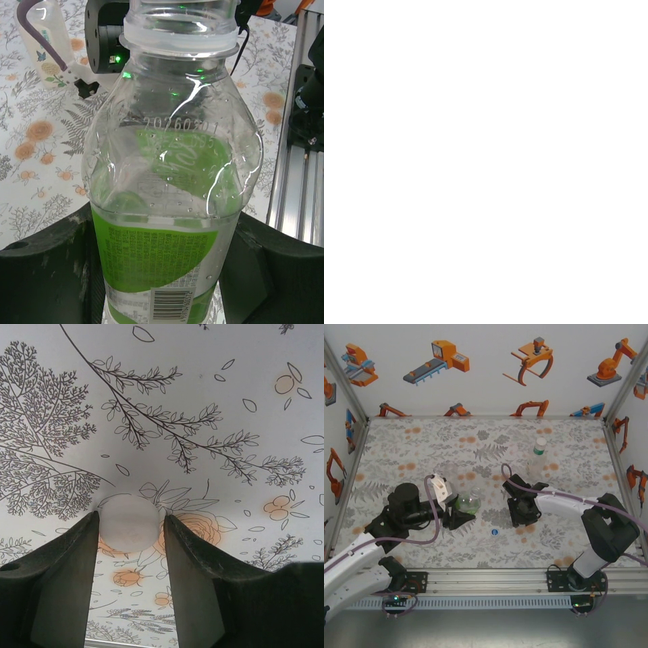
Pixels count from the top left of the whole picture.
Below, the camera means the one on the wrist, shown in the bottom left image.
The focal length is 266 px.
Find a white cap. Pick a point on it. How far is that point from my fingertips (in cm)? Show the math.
Where the fingertips would meet: pixel (130, 519), depth ≈ 14.9 cm
White cap: pixel (129, 518), depth ≈ 13.8 cm
Forward = object depth - fingertip depth = 13.8 - 14.9 = -1.1 cm
Right of the fingertips ≈ 0.0 cm
Down from the fingertips ≈ -0.2 cm
Total distance = √(forward² + right² + down²) = √((-1.1)² + 0.0² + (-0.2)²) = 1.1 cm
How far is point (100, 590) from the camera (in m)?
0.194
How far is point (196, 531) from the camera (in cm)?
15.4
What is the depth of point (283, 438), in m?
0.118
